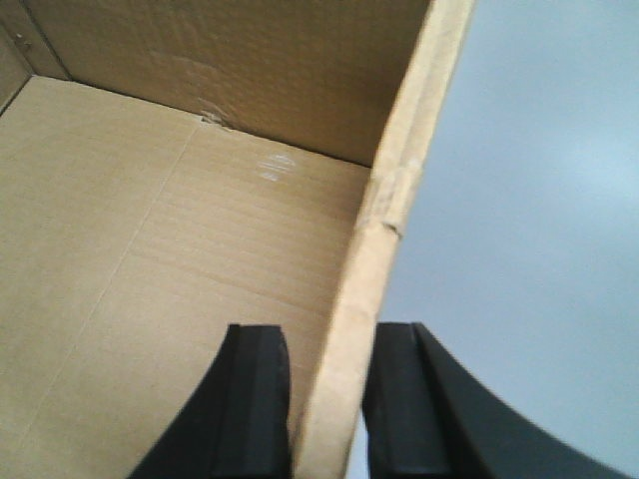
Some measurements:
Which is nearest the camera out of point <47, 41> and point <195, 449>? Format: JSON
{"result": "point <195, 449>"}
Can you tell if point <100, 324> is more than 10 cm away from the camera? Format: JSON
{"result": true}
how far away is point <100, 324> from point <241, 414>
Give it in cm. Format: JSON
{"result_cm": 24}
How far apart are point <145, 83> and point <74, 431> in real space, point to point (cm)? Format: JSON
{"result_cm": 22}
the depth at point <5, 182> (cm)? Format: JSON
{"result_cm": 32}
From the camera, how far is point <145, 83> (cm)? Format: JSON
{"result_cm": 33}
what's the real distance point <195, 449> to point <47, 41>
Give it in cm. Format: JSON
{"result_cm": 36}
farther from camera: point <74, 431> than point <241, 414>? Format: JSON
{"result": true}
